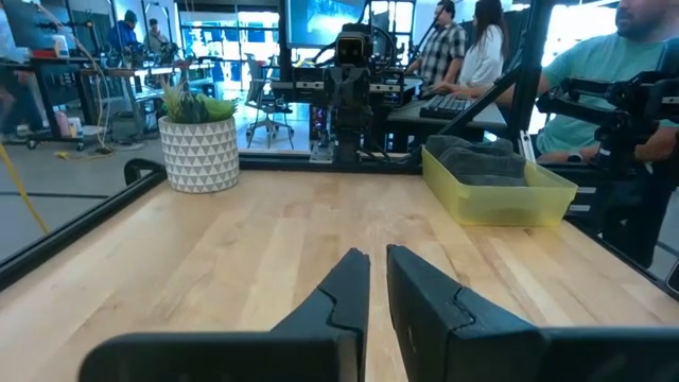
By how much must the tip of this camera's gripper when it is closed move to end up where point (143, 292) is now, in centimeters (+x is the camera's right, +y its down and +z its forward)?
(-22.0, 8.4, 24.9)

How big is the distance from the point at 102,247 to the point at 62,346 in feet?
0.577

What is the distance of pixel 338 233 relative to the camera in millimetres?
494

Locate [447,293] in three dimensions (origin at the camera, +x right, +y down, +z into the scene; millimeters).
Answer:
(22, 20, 70)

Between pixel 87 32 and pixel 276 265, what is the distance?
4.894m

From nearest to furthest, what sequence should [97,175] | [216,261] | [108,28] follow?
[216,261], [97,175], [108,28]

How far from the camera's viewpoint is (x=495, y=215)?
525mm

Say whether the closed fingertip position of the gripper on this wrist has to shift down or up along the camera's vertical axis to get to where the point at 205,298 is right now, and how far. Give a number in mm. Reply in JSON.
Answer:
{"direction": "down", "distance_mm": 89}

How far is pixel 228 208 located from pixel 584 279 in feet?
1.665

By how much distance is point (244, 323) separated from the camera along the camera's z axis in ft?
1.062

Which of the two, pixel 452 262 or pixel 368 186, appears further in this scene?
pixel 368 186

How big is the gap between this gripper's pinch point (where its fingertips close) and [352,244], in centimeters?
36.3

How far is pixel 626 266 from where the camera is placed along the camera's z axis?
43.5 cm

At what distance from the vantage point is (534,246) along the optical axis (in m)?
0.478

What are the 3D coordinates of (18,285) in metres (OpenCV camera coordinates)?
(-0.345, 0.098, 0.362)

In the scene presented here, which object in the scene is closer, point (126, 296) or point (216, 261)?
point (126, 296)

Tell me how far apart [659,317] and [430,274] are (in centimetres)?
41.6

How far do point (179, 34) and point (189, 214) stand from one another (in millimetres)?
4728

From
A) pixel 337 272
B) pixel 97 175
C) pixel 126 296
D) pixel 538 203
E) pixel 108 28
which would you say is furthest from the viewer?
pixel 108 28

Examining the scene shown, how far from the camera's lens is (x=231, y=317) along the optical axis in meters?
0.329

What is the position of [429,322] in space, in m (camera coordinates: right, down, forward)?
(0.017, 0.025, 0.067)

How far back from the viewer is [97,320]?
318 mm

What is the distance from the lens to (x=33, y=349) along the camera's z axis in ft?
0.937

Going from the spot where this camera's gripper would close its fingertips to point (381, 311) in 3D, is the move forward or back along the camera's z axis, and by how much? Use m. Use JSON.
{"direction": "forward", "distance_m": 0.234}

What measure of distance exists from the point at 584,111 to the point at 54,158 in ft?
15.033

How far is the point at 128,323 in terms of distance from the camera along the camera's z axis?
0.317 m

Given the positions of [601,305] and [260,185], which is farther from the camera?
[260,185]
